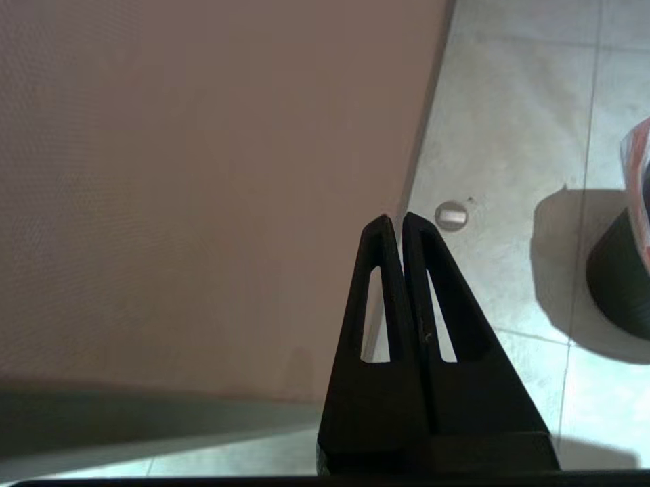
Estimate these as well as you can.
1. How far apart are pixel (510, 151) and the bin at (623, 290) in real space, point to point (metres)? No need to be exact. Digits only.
0.35
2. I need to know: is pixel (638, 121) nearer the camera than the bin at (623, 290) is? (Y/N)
N
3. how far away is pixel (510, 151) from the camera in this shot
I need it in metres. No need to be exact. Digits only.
0.82
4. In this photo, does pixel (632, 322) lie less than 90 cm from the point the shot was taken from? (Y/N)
Y
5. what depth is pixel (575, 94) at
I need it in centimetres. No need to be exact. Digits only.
86
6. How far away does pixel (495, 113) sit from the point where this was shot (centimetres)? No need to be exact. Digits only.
87
